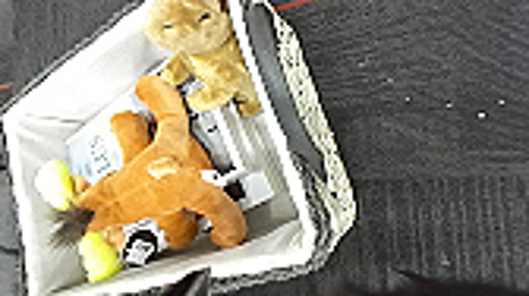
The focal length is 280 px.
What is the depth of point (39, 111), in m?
0.392
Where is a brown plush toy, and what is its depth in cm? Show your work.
Location: (155, 190)
Edge pixels: (89, 213), (203, 153)
Span in the image = sqrt((203 - 89)^2 + (213 - 153)^2) = 129 px
Actual span: about 13.1 cm
Depth = focal length * actual span / span in the image = 280 * 13.1 / 129 = 28.4 cm
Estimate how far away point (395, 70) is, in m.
0.334
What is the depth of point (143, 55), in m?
0.333
